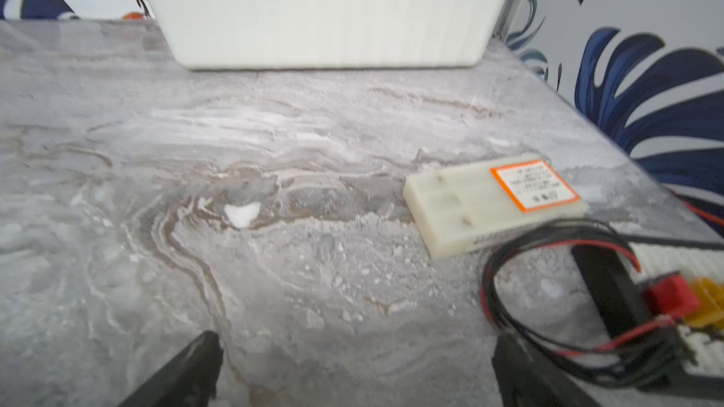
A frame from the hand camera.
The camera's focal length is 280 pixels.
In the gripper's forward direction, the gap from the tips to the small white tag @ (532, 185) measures 10 cm.
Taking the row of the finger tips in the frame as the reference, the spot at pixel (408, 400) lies below it.
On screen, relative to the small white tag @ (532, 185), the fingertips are lower.
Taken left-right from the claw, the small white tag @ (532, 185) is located 11 cm right.
